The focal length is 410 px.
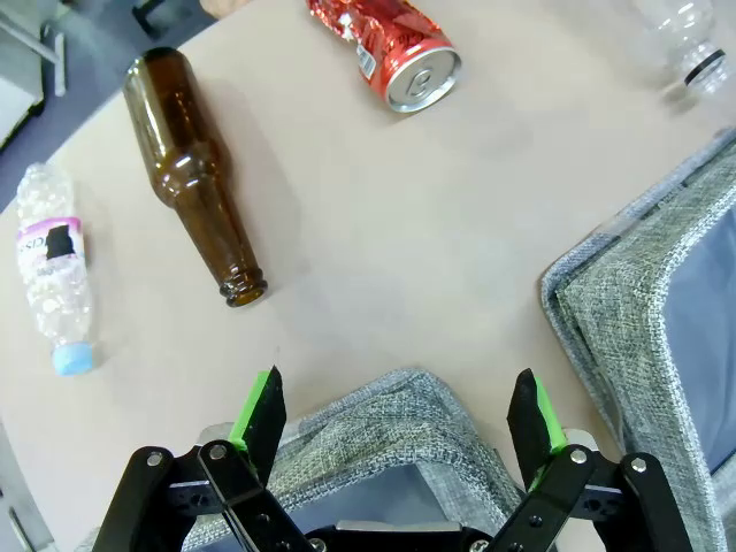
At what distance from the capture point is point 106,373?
0.239m

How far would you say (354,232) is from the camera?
0.731ft

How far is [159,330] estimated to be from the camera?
0.236 metres

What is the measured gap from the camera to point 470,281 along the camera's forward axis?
216 millimetres

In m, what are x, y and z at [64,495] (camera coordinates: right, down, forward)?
(-0.249, 0.158, 0.237)

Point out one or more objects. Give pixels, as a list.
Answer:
- small plastic bottle (56,265)
- BOTTLE basket (403,403)

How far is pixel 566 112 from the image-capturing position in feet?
0.693

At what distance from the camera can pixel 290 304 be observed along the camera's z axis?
0.739 ft

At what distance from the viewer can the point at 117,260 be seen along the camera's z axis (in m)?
0.245

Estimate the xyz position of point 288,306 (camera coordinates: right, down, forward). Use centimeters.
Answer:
(-4.9, 0.5, 22.5)

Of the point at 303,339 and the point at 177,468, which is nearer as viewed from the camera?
the point at 177,468

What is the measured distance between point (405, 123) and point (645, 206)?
148 millimetres

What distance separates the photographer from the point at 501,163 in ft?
0.702

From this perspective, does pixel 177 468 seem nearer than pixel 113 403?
Yes

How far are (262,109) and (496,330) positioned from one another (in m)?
0.190

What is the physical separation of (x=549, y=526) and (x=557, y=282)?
160 mm

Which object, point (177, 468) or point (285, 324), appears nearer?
point (177, 468)
